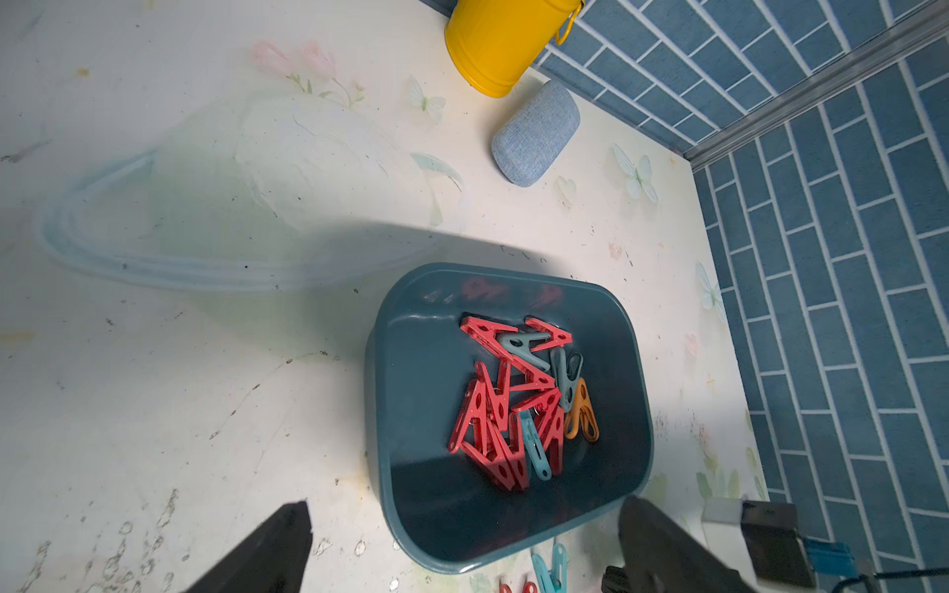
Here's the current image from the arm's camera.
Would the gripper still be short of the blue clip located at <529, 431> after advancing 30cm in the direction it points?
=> No
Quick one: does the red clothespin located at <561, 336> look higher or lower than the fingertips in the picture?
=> Higher
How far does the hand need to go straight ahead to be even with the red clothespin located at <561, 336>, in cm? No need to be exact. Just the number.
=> 23
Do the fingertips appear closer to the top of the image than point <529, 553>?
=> Yes
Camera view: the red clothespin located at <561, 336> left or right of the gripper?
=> right
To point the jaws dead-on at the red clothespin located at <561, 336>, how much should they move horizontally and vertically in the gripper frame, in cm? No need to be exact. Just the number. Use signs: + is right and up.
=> [10, -8]
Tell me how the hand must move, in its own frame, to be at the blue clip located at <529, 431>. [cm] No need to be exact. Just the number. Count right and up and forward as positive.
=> [5, -12, 15]
